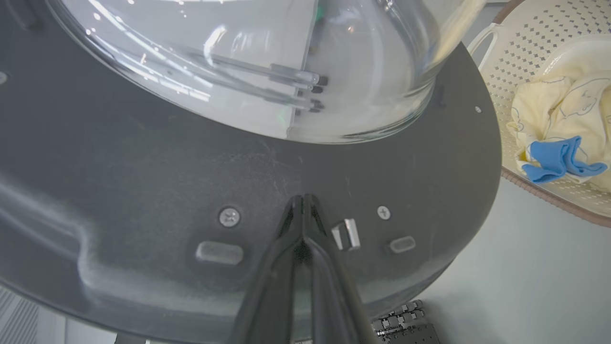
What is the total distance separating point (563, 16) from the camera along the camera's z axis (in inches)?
11.27

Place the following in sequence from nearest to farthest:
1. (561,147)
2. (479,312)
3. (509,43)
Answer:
(561,147), (509,43), (479,312)

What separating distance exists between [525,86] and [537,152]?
0.149 m

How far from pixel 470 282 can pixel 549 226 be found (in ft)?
0.573

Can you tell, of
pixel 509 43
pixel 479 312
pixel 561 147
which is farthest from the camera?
pixel 479 312

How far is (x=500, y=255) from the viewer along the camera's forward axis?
0.423 m

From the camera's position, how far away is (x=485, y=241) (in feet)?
1.468

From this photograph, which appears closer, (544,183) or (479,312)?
(544,183)

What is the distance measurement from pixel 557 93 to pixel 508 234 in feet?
0.795

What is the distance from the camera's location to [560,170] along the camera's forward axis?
26.0 centimetres

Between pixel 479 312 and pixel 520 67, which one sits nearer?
pixel 520 67

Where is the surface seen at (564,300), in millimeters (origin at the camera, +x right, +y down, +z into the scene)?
(394, 198, 336)

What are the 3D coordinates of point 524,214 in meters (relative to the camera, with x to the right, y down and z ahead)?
(0.380, 0.077, 0.398)

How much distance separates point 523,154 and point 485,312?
306mm

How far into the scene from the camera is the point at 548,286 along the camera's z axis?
35.6cm

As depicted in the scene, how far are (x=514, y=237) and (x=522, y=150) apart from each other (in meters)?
0.172

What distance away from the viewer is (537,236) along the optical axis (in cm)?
37.9

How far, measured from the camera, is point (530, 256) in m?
0.384

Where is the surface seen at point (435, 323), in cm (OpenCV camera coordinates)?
(28.6, 33.3, 50.8)

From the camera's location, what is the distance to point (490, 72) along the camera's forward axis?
0.366m

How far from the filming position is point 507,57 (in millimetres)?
352
